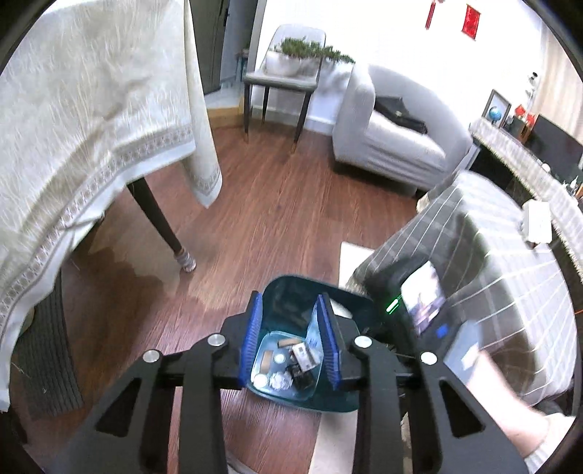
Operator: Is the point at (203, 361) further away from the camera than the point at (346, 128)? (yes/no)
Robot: no
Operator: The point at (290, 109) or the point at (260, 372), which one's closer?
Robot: point at (260, 372)
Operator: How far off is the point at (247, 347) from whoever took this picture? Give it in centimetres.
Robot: 8.4
